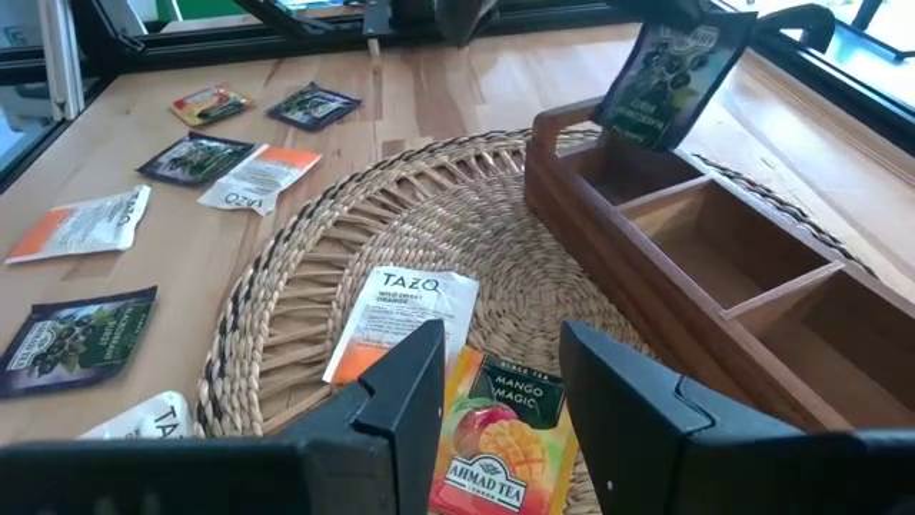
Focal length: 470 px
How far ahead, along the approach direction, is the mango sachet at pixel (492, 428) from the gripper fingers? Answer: The mango sachet at pixel (492, 428): 72 mm.
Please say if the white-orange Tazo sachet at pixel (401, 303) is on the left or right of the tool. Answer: That's left.
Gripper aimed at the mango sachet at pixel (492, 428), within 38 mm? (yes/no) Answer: No
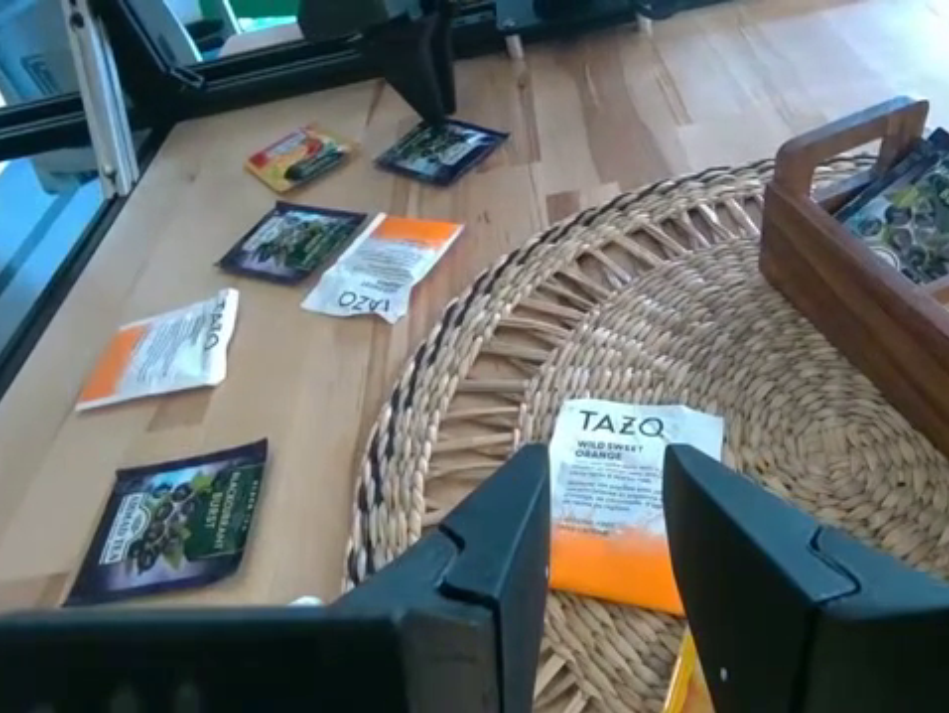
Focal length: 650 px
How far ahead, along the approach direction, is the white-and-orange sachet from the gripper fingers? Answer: The white-and-orange sachet: 108 mm.
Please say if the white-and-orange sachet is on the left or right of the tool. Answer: That's right.
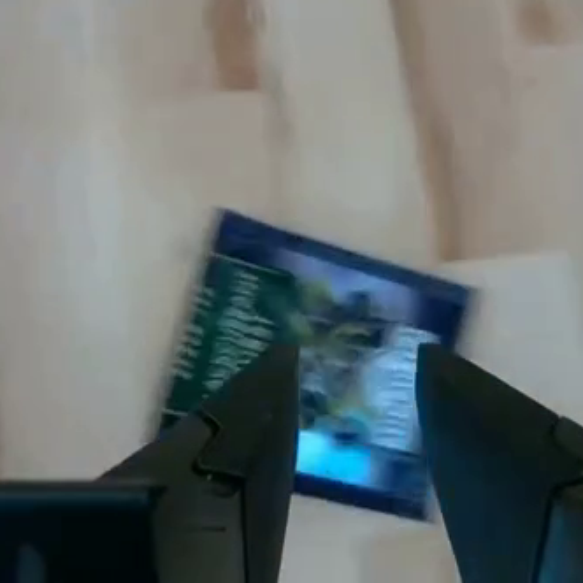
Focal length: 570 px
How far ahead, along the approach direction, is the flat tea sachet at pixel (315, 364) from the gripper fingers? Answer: The flat tea sachet at pixel (315, 364): 35 mm.
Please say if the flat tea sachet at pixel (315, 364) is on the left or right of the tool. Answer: That's left.
